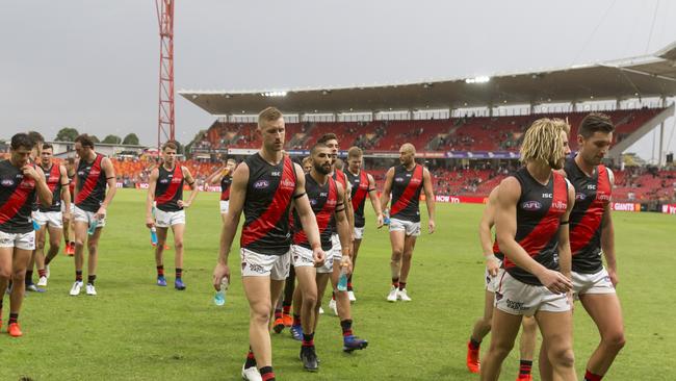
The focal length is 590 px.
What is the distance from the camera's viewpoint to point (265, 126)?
5355 millimetres

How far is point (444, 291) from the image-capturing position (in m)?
11.1

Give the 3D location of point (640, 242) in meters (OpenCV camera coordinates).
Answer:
(11.13, 1.90, 21.88)

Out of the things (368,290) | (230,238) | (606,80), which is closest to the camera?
(230,238)

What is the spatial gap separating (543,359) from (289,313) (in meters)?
4.10

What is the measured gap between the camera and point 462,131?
69.2 metres

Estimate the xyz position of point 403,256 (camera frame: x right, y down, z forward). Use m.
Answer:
(1.12, 1.13, 10.20)

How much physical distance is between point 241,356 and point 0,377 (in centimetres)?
235

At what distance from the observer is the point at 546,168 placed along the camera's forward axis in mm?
4520

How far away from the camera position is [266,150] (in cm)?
542

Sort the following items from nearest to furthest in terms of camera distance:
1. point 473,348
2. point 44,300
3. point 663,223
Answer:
point 473,348 < point 44,300 < point 663,223

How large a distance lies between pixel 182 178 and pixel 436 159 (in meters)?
61.1

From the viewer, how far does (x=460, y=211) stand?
37969mm

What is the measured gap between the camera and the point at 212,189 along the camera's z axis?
6362cm

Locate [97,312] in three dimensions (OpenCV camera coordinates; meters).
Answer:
(-3.44, 1.75, 8.48)

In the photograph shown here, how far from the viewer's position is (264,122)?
5371 mm

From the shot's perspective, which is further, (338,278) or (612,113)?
(612,113)

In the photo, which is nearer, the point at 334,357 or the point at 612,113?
the point at 334,357

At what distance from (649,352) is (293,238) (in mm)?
4512

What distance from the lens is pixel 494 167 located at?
213ft

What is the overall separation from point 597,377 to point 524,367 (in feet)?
2.27

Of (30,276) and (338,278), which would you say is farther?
(30,276)

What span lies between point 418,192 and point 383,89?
56323 millimetres
